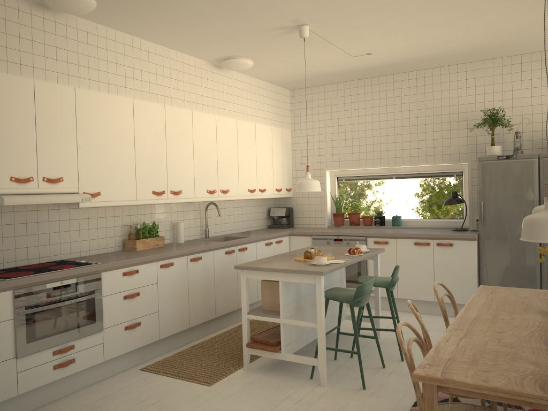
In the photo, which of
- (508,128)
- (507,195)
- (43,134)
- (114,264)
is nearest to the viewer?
(43,134)

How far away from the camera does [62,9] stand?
3.40 metres

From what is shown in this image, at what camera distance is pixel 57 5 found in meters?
3.35

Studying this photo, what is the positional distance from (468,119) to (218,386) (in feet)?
13.5

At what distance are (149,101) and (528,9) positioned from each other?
3.39m

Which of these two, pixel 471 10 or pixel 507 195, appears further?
pixel 507 195

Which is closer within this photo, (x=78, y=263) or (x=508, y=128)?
(x=78, y=263)

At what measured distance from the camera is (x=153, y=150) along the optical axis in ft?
14.7

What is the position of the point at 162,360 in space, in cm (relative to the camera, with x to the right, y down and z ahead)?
(-97, 139, 416)

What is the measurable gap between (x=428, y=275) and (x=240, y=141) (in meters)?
2.67

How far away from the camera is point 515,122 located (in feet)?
17.5

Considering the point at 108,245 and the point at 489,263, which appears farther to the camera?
the point at 489,263

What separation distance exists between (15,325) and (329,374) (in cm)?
229

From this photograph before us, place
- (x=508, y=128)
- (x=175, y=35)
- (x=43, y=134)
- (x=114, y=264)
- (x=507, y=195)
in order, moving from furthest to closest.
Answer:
(x=508, y=128) → (x=507, y=195) → (x=175, y=35) → (x=114, y=264) → (x=43, y=134)

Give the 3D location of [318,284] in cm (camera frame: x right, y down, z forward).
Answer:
(33, 61, 350)

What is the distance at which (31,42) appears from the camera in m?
3.46

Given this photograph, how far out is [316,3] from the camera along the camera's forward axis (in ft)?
12.1

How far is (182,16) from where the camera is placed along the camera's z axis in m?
3.87

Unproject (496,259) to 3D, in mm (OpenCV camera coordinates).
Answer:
(2348, 605, 5010)

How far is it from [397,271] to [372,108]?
110 inches

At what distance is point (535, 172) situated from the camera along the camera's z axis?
15.8 feet

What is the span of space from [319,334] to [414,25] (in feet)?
9.22

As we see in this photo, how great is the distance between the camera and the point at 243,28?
13.7 feet
